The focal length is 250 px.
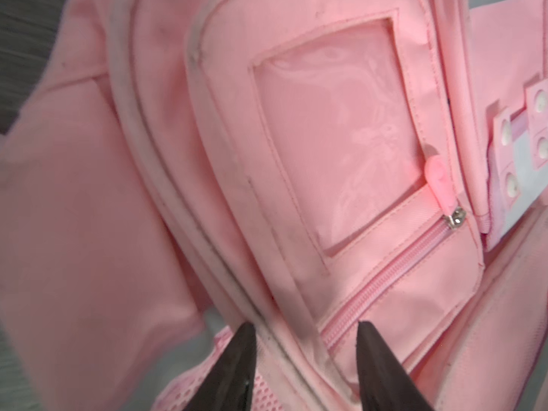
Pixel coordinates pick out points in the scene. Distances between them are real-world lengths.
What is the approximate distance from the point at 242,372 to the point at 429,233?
10.4 cm

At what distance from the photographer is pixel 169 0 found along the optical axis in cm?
8.2

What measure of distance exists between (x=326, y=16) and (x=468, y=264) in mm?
143

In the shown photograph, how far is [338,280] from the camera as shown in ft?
0.364

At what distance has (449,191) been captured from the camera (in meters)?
0.123

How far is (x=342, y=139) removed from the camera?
10.5cm

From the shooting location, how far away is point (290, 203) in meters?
0.100

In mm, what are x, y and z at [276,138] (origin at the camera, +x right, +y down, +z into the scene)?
(2, -24, 95)

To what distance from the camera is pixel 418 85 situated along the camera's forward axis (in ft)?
0.371

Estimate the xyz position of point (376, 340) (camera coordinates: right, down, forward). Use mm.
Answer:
(33, 40, 79)

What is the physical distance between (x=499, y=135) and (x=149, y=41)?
18.9cm

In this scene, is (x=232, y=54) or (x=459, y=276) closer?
(x=232, y=54)

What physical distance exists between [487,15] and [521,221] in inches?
5.68

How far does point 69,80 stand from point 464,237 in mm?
190

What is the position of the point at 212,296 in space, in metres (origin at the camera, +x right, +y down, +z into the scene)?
(-0.022, 0.032, 0.101)

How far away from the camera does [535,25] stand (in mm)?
156

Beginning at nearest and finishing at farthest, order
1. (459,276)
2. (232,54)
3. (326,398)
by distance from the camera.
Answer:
1. (232,54)
2. (326,398)
3. (459,276)

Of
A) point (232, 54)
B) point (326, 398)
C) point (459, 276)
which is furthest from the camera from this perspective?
point (459, 276)

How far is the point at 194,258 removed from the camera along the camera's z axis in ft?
0.326

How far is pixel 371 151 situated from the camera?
0.111 metres

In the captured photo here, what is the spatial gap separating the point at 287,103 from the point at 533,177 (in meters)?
0.203

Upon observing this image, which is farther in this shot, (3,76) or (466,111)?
(466,111)

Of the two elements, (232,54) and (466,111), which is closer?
(232,54)
